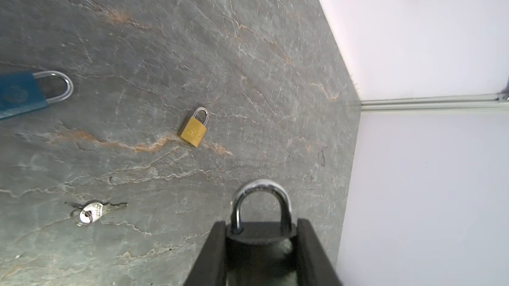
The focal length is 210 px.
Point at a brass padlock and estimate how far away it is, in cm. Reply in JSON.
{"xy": [193, 130], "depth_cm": 22.6}
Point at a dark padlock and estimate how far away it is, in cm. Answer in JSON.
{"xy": [260, 242], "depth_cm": 7.7}
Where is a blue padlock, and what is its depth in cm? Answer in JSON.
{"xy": [21, 100], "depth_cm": 13.2}
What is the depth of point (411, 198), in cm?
58.7
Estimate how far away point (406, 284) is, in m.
0.511
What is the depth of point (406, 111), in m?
0.709
